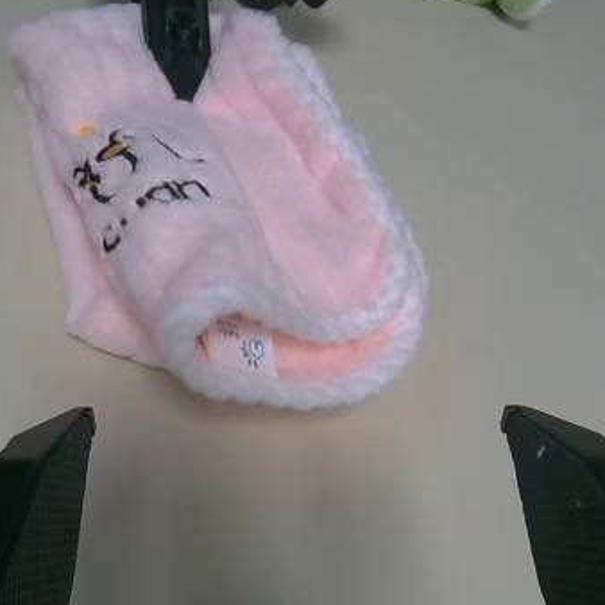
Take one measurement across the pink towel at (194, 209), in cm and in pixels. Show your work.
Actual size ~ 12.2 cm
Edge pixels: (55, 238), (374, 172)
Size in pixels = sqrt((374 - 55)**2 + (238 - 172)**2) = 326 px
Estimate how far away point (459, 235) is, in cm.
33.3
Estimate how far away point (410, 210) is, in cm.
33.4
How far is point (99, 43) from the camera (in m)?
0.276
